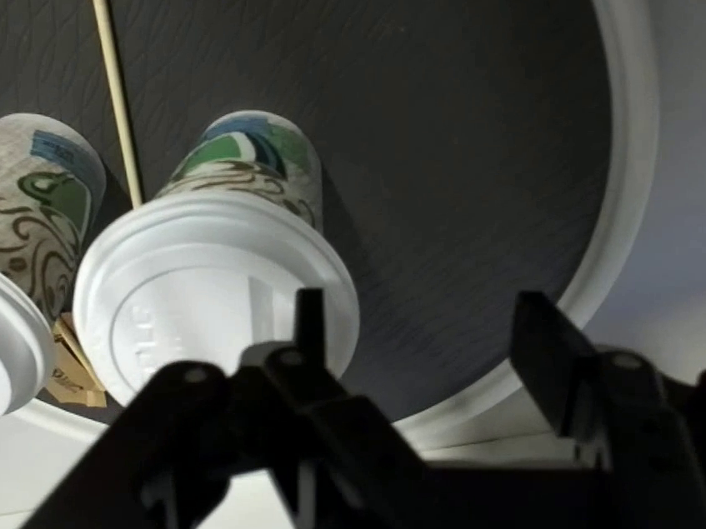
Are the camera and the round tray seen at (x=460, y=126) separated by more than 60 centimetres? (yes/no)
no
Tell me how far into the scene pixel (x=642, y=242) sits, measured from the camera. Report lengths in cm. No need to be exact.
33 centimetres.
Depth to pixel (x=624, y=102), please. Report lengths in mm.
Close to 259 millimetres.
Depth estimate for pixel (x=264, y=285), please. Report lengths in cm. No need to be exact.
Somewhere near 18 centimetres.
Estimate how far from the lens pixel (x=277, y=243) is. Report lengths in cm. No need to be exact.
It's about 17 centimetres away.
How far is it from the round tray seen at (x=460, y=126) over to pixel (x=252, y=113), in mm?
roughly 92 millimetres
